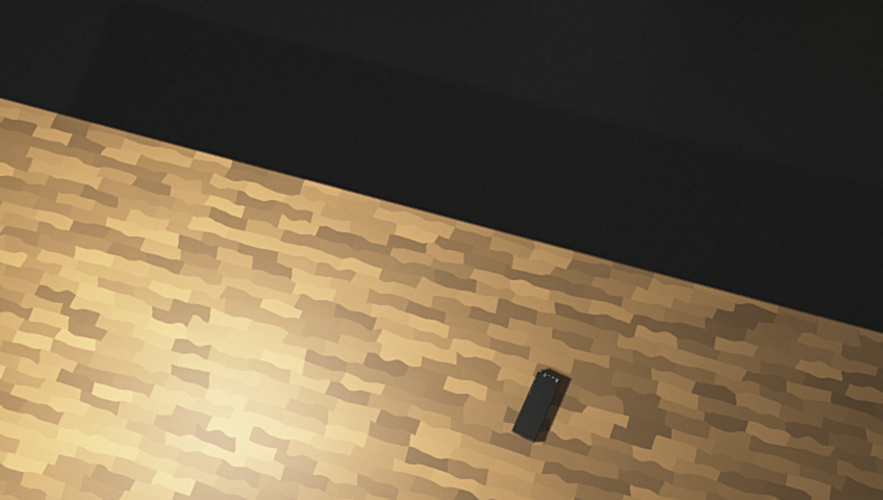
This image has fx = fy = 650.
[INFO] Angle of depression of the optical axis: 77°
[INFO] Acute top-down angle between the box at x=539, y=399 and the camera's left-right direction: 64°
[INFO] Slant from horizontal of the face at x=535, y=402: 0°
